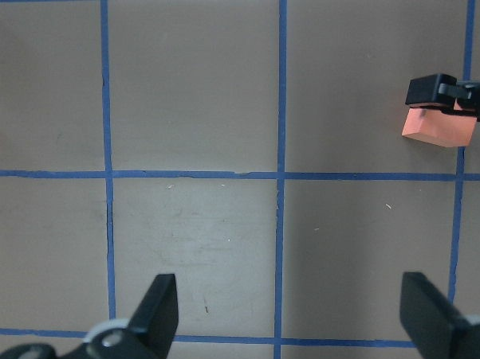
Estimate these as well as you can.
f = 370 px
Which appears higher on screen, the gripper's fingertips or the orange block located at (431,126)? The orange block located at (431,126)
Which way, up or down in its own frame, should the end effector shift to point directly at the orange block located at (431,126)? Up
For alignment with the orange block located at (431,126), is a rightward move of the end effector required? Yes
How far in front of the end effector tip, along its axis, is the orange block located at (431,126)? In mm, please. ~301 mm
